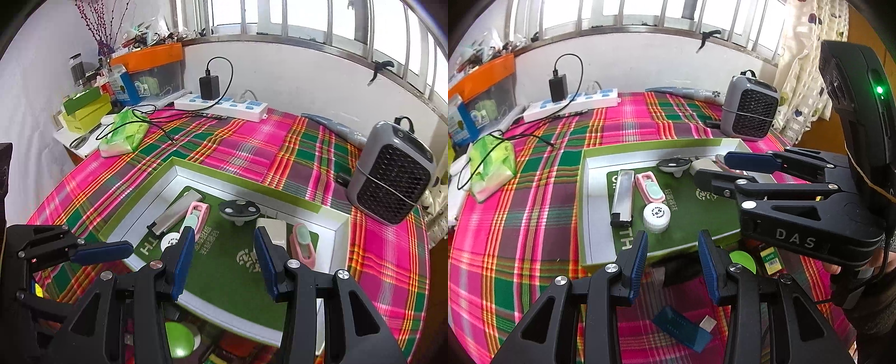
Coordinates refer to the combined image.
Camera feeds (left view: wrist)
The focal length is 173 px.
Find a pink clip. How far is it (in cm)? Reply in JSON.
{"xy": [197, 216], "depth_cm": 18.4}
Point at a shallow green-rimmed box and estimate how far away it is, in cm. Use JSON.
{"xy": [333, 224], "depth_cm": 16.9}
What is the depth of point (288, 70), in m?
0.421
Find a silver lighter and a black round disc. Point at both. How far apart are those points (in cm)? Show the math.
Silver lighter: at (175, 214), depth: about 19.5 cm
Black round disc: at (239, 210), depth: about 18.3 cm
Gap across the image: about 7.4 cm
Depth gap = 19.5 - 18.3 = 1.2 cm
Distance = sqrt(gap across the image^2 + depth gap^2) = sqrt(7.4^2 + 1.2^2) = 7.5 cm
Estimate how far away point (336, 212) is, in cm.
15.8
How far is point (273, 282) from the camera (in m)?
0.070
